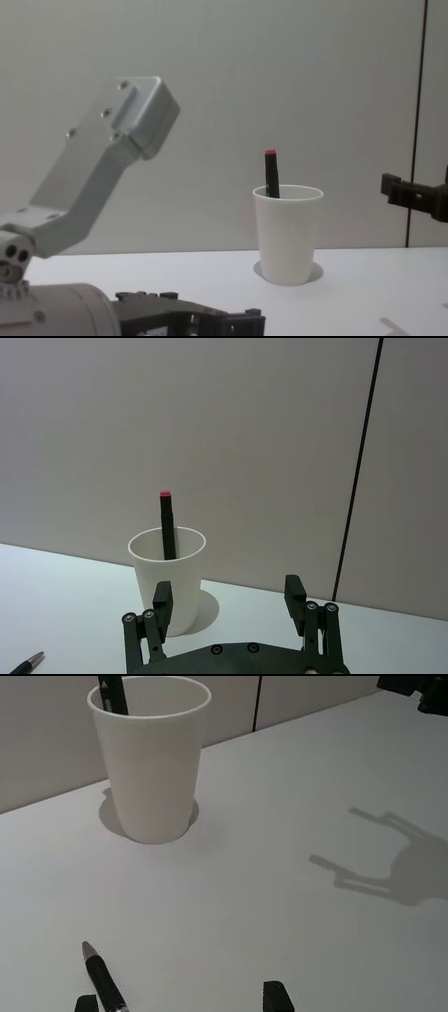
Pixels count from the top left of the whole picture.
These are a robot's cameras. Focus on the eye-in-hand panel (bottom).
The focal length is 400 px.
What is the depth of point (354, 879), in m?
0.315
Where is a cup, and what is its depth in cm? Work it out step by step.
Position in the image: (148, 758)
Opposite edges: (107, 770), (202, 744)
Apparent size = √((202 − 107)² + (770 − 744)²) = 98 px
True size ≈ 7.4 cm
Distance = focal length × true size ÷ apparent size = 400 × 7.4 ÷ 98 = 30.2 cm
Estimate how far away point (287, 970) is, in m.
0.255
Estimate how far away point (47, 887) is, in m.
0.308
